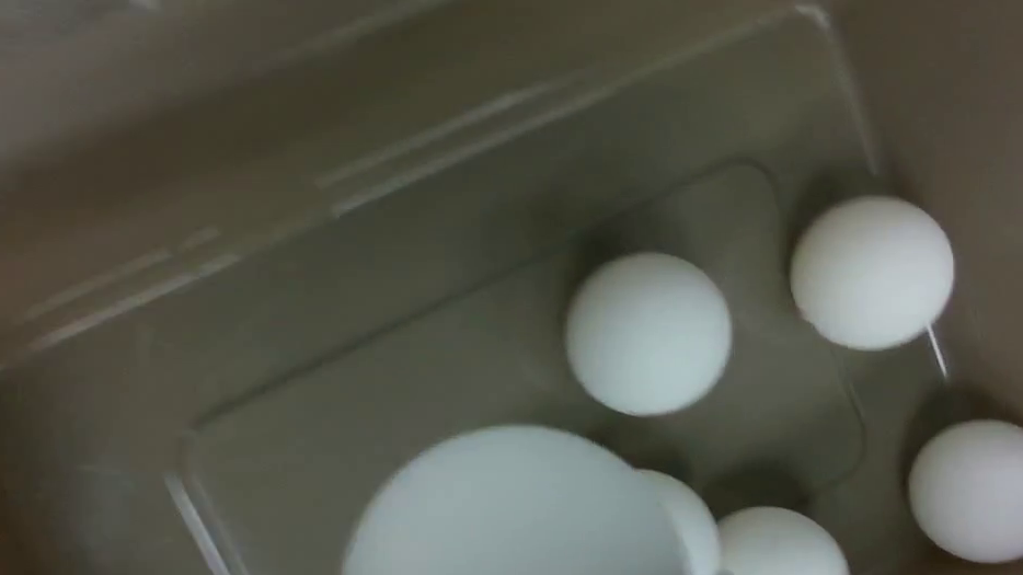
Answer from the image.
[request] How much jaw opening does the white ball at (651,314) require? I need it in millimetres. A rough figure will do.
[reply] 39 millimetres.
